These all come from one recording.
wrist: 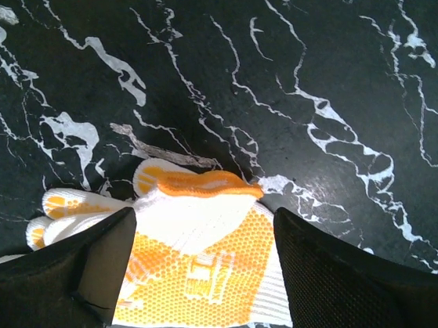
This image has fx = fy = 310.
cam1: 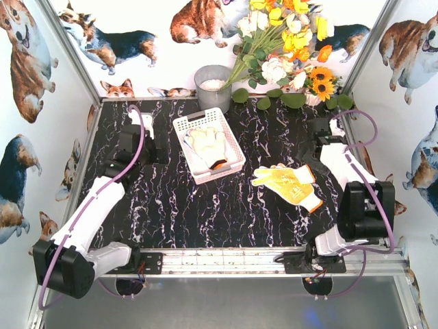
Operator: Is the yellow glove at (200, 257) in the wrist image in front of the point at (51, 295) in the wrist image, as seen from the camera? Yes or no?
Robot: No
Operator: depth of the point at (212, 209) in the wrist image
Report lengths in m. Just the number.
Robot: 0.189
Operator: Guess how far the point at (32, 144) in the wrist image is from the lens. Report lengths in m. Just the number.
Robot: 0.207
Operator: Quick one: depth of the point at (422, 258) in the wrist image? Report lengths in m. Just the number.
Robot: 0.246
